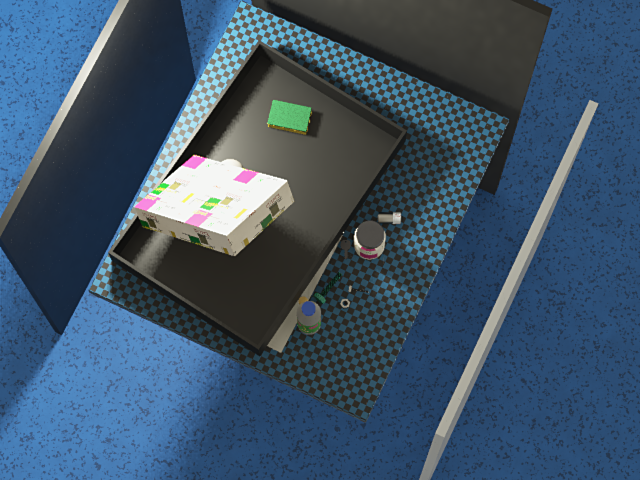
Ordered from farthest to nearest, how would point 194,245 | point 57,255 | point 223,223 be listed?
point 57,255
point 194,245
point 223,223

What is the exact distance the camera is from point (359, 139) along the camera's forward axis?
4.172m

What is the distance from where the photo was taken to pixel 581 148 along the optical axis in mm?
4974

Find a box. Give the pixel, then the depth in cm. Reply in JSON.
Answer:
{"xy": [214, 204], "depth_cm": 391.9}

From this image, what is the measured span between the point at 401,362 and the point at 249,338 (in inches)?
33.83

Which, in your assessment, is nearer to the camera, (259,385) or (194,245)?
(194,245)

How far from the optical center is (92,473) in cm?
473.8

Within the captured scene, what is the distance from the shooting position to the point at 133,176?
4.824m

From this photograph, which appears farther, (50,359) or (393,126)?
(50,359)

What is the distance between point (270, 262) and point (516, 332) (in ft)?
3.260

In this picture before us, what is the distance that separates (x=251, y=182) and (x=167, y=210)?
0.192 m

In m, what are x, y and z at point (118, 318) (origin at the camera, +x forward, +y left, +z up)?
(4.849, 0.535, -0.208)

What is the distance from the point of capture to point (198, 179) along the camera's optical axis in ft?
13.177

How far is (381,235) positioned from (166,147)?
54.9 centimetres

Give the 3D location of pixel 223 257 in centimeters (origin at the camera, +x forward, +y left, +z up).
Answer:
(409.8, 21.7, -3.9)

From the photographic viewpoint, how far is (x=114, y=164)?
4.578m

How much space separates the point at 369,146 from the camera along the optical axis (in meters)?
4.167

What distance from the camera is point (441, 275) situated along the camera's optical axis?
4879 millimetres

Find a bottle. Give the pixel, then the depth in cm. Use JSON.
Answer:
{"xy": [309, 317], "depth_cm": 393.7}
